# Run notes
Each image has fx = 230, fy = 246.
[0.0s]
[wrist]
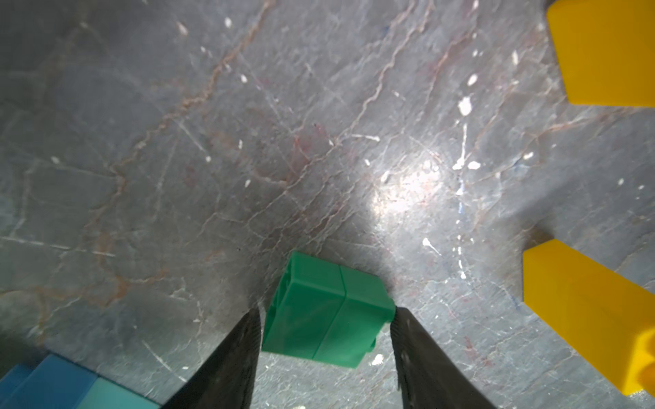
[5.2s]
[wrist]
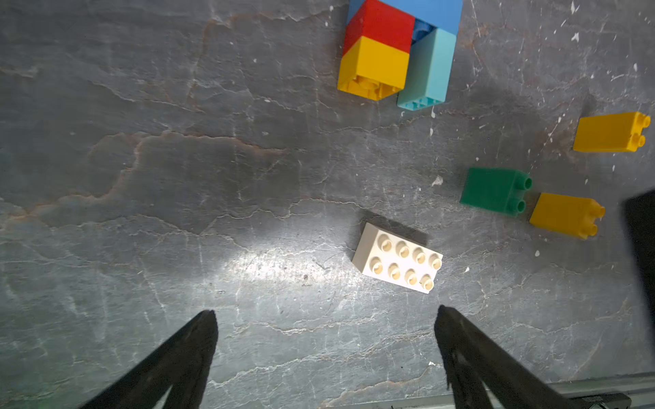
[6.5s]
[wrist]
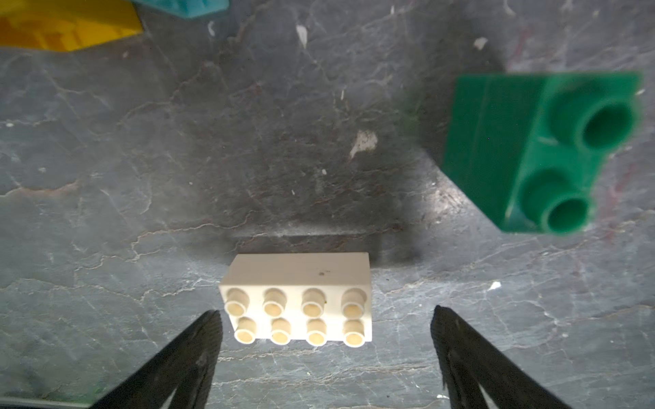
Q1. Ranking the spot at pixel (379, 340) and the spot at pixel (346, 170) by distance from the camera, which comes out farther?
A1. The spot at pixel (379, 340)

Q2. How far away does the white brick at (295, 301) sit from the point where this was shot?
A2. 0.094 metres

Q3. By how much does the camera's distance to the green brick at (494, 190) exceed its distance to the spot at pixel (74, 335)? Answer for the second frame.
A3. 0.047 metres

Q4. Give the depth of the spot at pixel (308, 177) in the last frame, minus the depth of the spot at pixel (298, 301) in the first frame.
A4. 0.020 metres

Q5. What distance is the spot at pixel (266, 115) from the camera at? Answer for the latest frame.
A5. 0.084 metres

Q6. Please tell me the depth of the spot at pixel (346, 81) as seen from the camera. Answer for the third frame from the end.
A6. 0.066 metres

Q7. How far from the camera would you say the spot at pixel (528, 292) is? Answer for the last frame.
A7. 0.107 metres

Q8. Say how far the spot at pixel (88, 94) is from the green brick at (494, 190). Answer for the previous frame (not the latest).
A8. 0.262 metres

